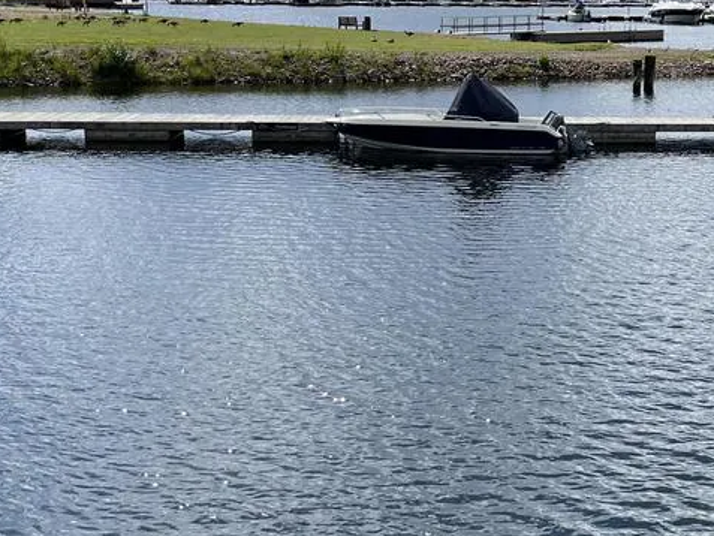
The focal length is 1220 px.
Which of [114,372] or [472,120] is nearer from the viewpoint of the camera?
[114,372]

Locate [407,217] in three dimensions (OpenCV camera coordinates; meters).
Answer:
(1.73, -1.65, 40.80)

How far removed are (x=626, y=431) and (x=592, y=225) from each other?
18770 millimetres

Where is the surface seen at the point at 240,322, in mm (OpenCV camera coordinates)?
(-2632, 1271, 28708)

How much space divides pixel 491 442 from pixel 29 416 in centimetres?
849

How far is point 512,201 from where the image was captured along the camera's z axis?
144ft

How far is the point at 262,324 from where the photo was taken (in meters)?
28.6

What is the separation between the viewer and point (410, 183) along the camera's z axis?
47.6 meters

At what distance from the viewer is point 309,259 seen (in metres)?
35.1

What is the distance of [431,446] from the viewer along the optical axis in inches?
827

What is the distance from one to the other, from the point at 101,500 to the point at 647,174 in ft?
116

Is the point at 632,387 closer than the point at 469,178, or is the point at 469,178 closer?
the point at 632,387

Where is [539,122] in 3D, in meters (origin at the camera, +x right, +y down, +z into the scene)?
(7.78, -6.20, 51.82)

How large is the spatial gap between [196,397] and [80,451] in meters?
3.04

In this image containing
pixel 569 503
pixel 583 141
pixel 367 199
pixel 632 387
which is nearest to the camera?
pixel 569 503

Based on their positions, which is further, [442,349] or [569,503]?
[442,349]

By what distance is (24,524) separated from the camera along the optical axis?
61.4ft

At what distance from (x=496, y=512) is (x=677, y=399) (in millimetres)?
6093

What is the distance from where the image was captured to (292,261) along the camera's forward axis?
3496 centimetres

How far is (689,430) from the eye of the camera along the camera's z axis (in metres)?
21.3

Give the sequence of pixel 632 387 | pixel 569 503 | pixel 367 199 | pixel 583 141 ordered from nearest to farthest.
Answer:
pixel 569 503 → pixel 632 387 → pixel 367 199 → pixel 583 141

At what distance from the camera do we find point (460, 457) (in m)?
20.5

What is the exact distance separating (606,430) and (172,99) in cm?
6134
